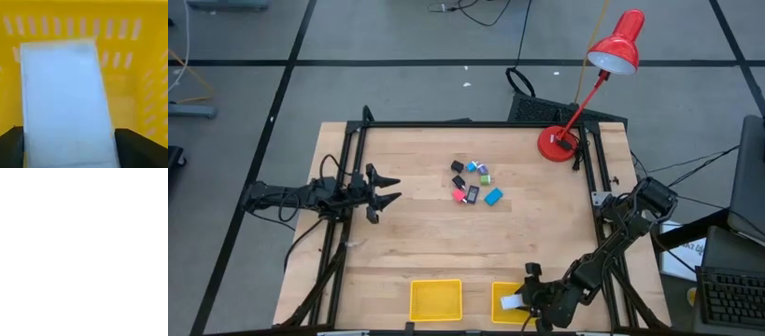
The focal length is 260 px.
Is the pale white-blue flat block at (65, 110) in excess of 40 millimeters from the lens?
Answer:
Yes.
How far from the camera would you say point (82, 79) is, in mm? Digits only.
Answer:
108
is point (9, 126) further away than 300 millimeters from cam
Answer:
No.
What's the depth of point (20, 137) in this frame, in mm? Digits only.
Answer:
93
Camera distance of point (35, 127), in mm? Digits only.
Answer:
96
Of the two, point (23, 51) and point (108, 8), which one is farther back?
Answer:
point (108, 8)
